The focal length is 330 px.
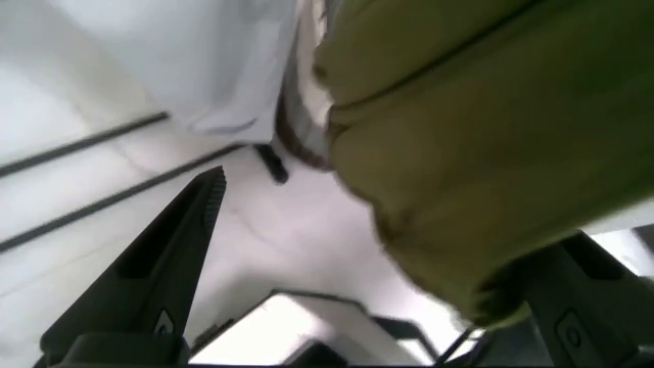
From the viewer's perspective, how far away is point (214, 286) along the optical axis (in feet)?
2.38

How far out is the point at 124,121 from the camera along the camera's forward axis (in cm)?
77.1

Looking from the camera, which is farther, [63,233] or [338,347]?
[63,233]

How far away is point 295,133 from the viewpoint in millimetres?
748

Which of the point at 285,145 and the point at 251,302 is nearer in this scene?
the point at 251,302

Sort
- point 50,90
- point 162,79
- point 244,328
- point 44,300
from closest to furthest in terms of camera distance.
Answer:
point 162,79, point 244,328, point 44,300, point 50,90

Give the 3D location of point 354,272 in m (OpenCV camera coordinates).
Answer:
(0.076, 0.225, 0.851)

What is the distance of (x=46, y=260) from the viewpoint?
632mm

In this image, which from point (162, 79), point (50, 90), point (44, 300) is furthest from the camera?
point (50, 90)

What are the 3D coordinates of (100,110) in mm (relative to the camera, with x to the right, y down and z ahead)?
(-521, -172, 760)

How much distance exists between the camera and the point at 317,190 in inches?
34.78

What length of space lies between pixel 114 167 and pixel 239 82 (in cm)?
48.6

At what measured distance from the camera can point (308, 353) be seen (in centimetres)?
50.9

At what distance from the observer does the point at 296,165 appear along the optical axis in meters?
0.88

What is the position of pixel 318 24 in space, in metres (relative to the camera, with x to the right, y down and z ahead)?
(-0.009, -0.230, 0.469)

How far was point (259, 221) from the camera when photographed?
80.5 cm

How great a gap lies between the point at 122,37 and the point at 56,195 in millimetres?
537

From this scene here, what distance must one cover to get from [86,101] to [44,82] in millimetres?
94

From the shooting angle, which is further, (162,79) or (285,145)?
(285,145)

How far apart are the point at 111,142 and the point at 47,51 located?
27.3 cm

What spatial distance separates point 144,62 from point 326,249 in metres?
0.61

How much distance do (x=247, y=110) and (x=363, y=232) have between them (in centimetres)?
52.3

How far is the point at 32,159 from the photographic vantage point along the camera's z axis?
2.227ft
